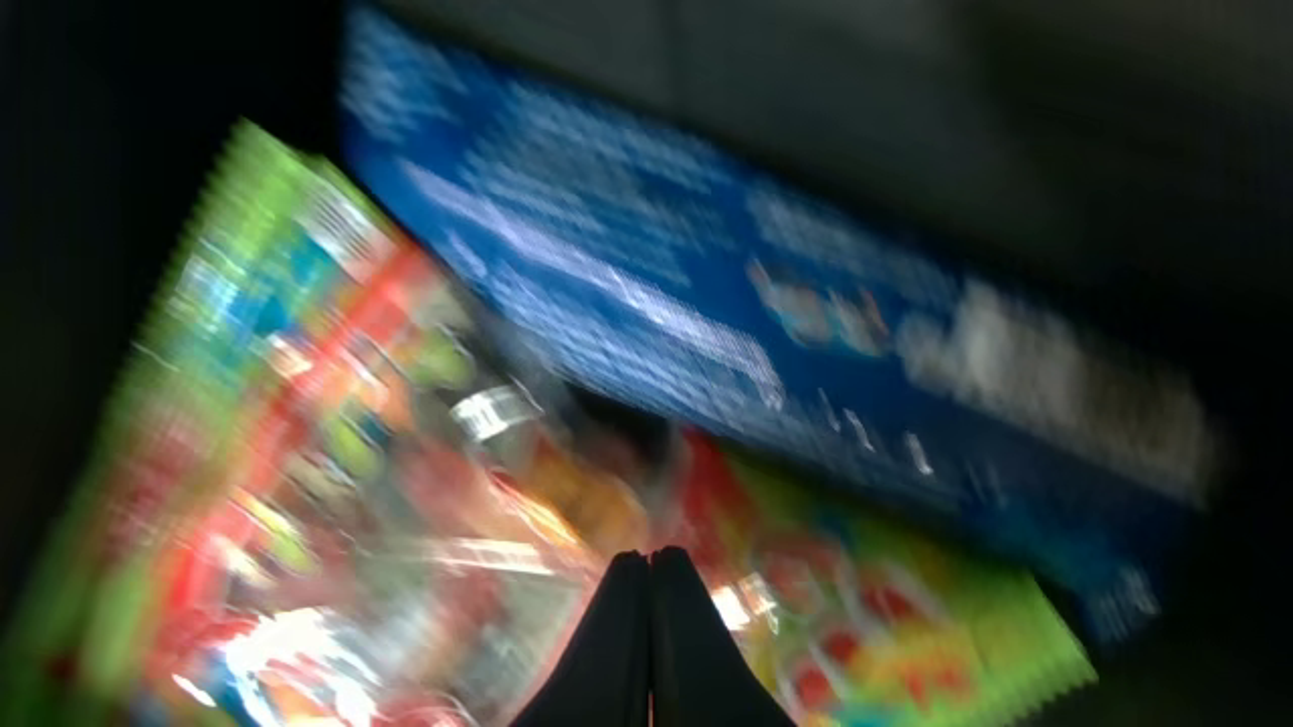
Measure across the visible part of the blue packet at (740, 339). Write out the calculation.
Actual size ≈ 4.5 cm
Edges: (699, 422), (811, 198)
Size in pixels = √((811 - 699)² + (422 - 198)²) = 250 px
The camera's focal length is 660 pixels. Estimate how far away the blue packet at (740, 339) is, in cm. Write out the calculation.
Depth = focal length · actual size / size in pixels = 660 · 4.5 / 250 = 11.9 cm
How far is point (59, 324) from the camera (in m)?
0.116
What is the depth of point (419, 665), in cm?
12.9
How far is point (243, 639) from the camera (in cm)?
13.2
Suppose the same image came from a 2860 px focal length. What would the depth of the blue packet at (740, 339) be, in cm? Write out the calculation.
Depth = focal length · actual size / size in pixels = 2860 · 4.5 / 250 = 51.5 cm
